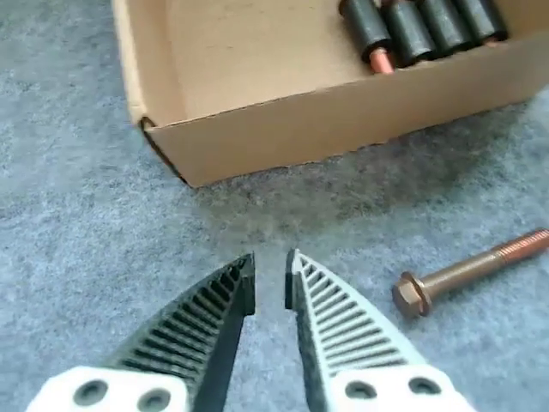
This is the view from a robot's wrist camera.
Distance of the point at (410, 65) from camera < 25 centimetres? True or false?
true
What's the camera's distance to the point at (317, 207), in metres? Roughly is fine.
0.18 metres
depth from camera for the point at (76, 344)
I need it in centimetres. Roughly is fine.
18 centimetres
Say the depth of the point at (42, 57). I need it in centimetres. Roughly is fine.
23 centimetres
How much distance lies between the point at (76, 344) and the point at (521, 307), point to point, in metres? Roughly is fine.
0.19 metres
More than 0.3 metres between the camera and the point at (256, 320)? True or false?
false
